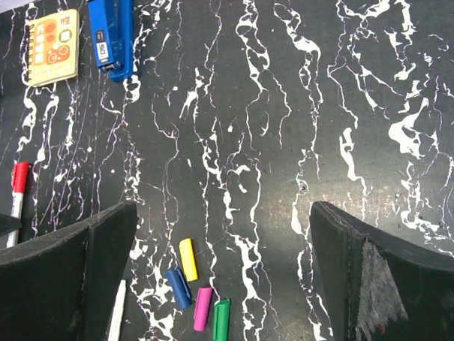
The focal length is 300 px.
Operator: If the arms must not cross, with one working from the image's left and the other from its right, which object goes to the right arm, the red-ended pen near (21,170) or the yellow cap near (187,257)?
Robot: the yellow cap
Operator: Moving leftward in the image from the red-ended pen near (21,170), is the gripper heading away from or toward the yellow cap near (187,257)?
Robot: away from
